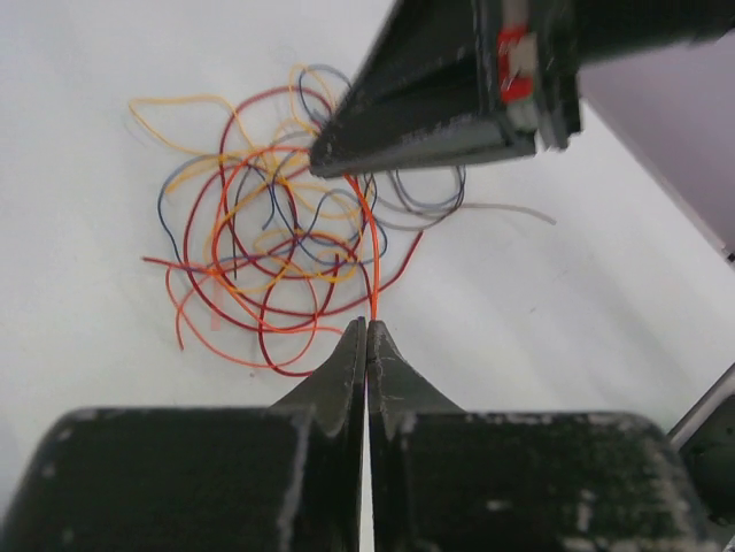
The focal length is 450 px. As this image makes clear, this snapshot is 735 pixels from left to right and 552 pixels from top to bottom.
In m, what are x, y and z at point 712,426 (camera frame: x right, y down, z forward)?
(0.323, 0.139, 0.421)

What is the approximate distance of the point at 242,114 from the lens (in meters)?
0.45

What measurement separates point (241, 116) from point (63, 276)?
21.7 centimetres

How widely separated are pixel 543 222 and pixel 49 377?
46.5cm

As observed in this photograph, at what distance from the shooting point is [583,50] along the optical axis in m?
0.14

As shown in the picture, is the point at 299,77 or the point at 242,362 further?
the point at 299,77

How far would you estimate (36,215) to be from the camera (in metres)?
0.36

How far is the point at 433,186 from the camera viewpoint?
465 millimetres

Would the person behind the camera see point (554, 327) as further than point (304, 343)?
Yes

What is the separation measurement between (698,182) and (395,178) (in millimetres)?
424

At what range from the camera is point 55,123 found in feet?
1.29

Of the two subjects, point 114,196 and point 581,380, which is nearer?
point 114,196

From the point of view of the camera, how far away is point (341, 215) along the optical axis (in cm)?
42.5

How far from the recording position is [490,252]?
1.475ft

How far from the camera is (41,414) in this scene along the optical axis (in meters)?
0.31

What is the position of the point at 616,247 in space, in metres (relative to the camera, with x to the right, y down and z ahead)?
(0.269, -0.035, 0.490)

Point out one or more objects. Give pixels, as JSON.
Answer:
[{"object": "thin orange wire", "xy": [376, 259]}]

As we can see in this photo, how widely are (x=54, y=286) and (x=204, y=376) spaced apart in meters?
0.14
